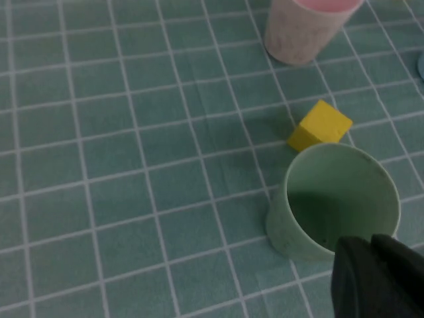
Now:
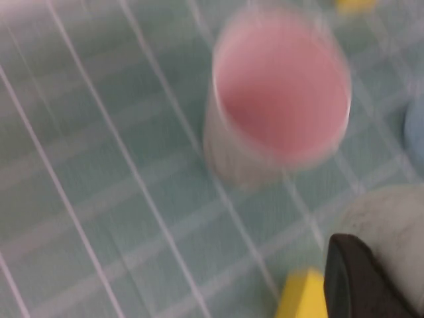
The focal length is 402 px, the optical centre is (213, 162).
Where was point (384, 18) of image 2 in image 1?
out of view
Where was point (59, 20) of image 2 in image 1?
out of view
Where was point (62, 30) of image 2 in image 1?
out of view
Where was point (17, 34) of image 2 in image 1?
out of view
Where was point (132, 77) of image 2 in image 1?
out of view
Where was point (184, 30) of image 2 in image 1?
out of view
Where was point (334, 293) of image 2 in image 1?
on the gripper
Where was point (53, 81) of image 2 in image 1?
out of view
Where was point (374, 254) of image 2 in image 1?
on the gripper
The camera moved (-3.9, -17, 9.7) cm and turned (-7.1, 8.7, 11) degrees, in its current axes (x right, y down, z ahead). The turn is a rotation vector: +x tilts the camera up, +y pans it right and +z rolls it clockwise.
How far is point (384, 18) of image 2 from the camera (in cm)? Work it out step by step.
Same point in image 1: out of view, so can't triangulate
Depth ≈ 39.8 cm
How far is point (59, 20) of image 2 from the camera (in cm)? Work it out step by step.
Same point in image 1: out of view, so can't triangulate
Depth ≈ 32.3 cm
